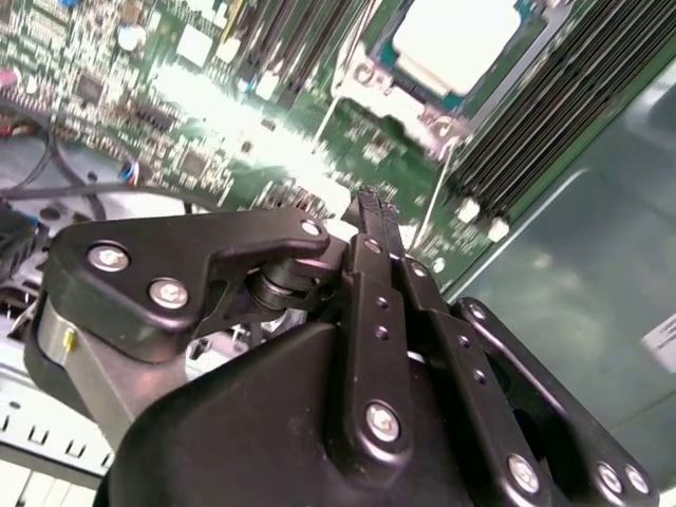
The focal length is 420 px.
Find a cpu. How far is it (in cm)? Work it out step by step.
Position in the image: (462, 36)
Edges: (392, 49), (503, 49)
Size in the image = 503 - 392 = 111 px
True size ≈ 4.8 cm
Depth = focal length * true size / size in the image = 420 * 4.8 / 111 = 18.2 cm
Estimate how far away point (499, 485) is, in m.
0.062
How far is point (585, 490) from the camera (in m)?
0.077
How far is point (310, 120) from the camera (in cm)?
20.7
